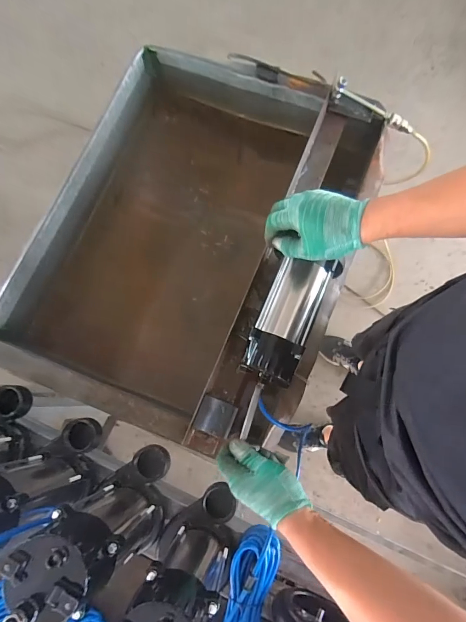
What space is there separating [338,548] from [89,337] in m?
0.64

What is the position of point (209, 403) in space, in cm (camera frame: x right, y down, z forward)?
(-3.9, 16.1, 57.1)

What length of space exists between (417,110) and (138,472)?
1851 mm

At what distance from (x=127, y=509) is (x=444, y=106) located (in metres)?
1.96

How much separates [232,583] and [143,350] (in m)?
0.51

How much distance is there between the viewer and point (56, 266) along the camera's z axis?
75.6cm

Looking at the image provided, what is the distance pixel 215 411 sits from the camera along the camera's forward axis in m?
0.57

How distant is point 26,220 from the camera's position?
167.1cm

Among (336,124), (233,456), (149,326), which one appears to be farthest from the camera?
(149,326)

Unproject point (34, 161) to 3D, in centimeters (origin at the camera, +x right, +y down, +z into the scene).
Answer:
(-87.1, -64.5, 165.6)

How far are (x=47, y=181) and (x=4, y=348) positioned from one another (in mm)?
1282

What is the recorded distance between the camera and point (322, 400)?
1298 millimetres

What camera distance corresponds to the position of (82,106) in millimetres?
1706

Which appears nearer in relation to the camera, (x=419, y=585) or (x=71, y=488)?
(x=419, y=585)

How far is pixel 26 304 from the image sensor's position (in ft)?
2.40

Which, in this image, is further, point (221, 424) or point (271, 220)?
point (221, 424)

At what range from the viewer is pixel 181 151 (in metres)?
0.90

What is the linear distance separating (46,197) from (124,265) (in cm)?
112.6

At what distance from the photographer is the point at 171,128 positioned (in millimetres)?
889

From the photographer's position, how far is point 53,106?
1708mm

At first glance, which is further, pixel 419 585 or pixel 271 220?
pixel 271 220

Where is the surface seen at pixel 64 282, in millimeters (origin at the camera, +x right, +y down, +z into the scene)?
(-358, -52, 766)

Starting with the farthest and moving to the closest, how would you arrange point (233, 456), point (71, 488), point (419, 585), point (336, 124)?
point (336, 124), point (71, 488), point (233, 456), point (419, 585)
